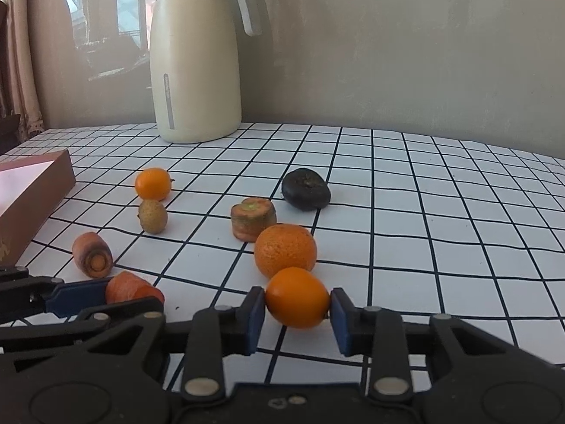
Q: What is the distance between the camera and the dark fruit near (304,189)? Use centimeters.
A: 27.6 cm
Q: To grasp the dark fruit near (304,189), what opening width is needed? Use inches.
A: 1.5 in
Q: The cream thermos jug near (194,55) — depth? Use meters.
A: 0.374 m
